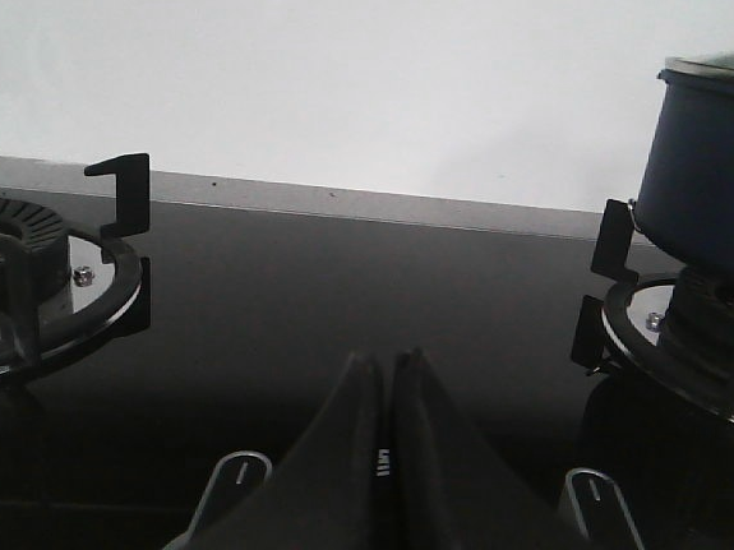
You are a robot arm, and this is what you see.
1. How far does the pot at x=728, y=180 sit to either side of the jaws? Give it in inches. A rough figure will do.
It comes to 6 inches right.
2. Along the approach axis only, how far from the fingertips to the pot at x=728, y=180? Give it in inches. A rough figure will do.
6 inches or so.
